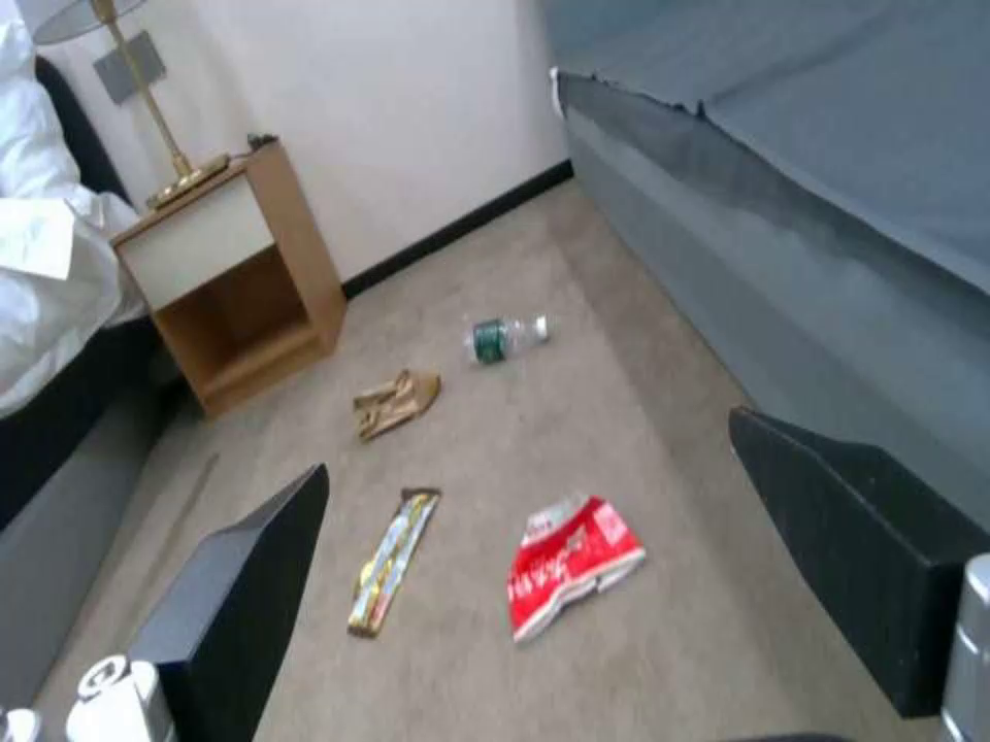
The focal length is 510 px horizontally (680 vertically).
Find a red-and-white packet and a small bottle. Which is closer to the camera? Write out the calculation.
Red-and-white packet: pixel (570, 565), depth ≈ 58.4 cm
Small bottle: pixel (505, 336), depth ≈ 99.0 cm
Compare the depths: 58.4 < 99.0
Answer: red-and-white packet
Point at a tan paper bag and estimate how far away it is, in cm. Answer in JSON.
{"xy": [396, 402], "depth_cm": 99.0}
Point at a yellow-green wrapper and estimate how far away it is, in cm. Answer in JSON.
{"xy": [394, 558], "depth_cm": 73.2}
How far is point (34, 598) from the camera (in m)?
0.905
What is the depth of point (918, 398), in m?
0.308
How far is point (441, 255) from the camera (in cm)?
160.2
